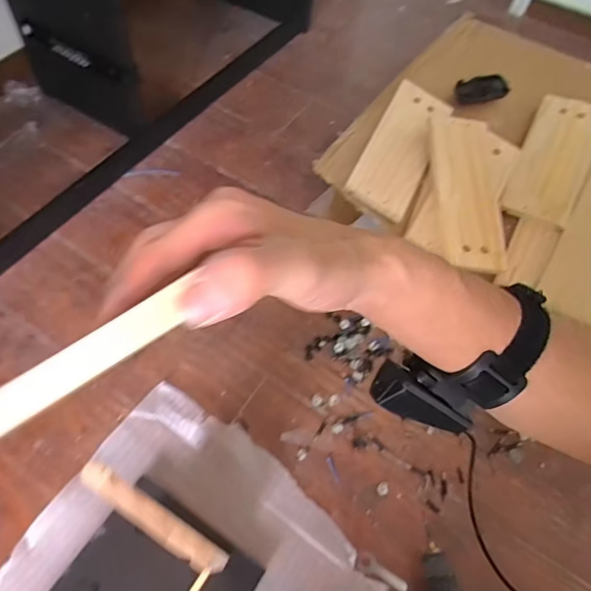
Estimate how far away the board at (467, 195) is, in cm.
79.0
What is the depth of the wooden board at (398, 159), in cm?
81.5
